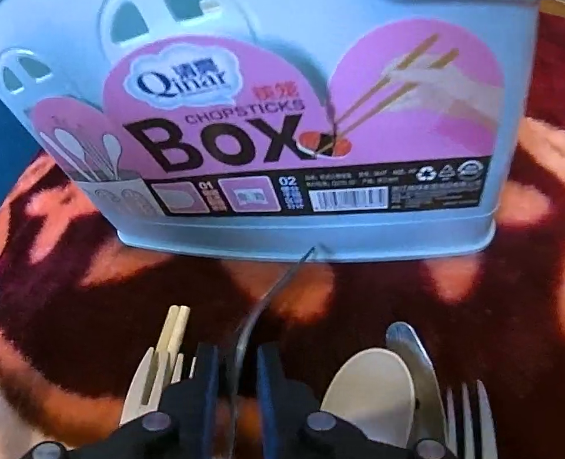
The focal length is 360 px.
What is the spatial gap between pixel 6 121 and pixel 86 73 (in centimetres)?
56.6

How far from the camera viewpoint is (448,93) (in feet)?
0.268

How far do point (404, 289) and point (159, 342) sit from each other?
0.313 feet

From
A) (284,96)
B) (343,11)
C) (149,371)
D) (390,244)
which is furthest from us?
(390,244)

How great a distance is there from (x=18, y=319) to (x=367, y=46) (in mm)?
209

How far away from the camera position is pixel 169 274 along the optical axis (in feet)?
0.522

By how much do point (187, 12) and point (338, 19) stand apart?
0.111 feet

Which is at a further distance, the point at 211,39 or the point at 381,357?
the point at 381,357

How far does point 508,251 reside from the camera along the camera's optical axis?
12.9 centimetres

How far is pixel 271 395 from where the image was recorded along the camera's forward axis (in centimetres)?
8.6

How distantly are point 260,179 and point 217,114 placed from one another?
2.9cm

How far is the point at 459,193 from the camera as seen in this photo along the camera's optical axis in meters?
0.111

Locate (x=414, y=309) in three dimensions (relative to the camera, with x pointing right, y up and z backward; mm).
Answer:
(49, -28, -124)

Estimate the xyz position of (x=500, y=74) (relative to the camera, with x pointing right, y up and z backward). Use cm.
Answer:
(5.7, 4.0, -7.4)

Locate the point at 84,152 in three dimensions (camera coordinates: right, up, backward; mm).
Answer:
(-73, 31, -119)

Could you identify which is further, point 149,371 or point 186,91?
point 149,371

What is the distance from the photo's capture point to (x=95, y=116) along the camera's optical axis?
0.333 feet

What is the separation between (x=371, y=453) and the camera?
0.065 metres

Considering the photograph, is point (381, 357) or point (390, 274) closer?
point (381, 357)

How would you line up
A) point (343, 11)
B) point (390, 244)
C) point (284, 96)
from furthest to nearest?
point (390, 244) > point (284, 96) > point (343, 11)

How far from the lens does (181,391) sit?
0.086 m

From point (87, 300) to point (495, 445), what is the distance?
0.184 metres

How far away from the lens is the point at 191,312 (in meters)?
0.142
